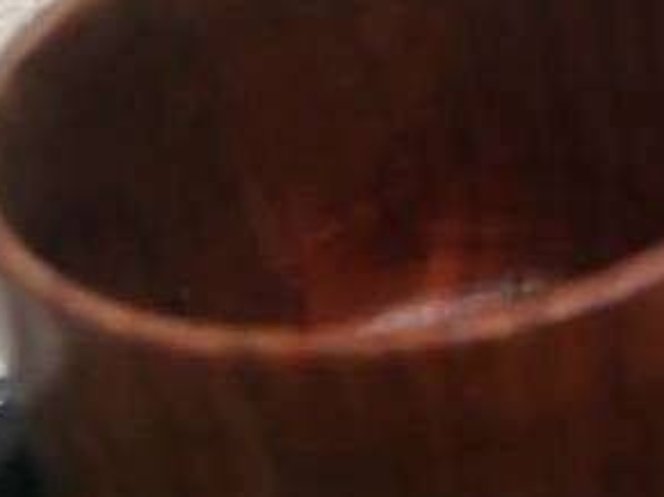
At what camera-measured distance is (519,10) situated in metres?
0.115

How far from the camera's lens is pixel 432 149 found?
128mm

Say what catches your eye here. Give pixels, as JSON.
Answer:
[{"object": "cup", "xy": [464, 372]}]

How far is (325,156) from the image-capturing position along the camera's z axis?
0.126 metres

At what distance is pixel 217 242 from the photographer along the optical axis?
4.73 inches

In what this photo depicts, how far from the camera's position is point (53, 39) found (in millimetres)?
100

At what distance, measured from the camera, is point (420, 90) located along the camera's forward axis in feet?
0.405

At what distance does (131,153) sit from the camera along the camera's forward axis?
0.109 metres

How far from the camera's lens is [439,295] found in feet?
0.442

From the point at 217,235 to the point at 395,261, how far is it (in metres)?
0.024

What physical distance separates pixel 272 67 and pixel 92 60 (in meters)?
0.021

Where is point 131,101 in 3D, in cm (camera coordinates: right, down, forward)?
(-1.9, -1.4, 10.8)

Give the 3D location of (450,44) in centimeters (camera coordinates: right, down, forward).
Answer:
(1.3, -2.2, 12.0)
